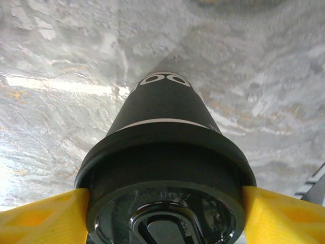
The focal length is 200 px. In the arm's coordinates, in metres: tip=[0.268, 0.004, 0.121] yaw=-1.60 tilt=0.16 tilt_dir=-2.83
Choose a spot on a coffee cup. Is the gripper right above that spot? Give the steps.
Coffee cup: pixel (162, 132)
Where the gripper would land: (156, 93)
Offset right in the image ≈ -0.001 m
Offset up in the image ≈ 0.035 m (measured in the arm's xy plane; from this camera angle, the point appears below the landing spot)
Image right, in the arm's axes = (cos(yaw), sin(yaw)) = (cos(-1.60), sin(-1.60)) = (-0.029, -1.000)
Image up, in the arm's axes = (-sin(yaw), cos(yaw)) = (1.000, -0.029)
Move = offset right × image right + offset up × image up = -0.001 × (-0.029, -1.000) + 0.035 × (1.000, -0.029) = (0.035, 0.000) m
Goal = tip + move = (0.268, 0.004) + (0.035, 0.000) = (0.303, 0.004) m
Length of the move = √(0.035² + 0.000²) = 0.035 m
Lined up (within 0.02 m)? 0.035 ≥ 0.02, so no
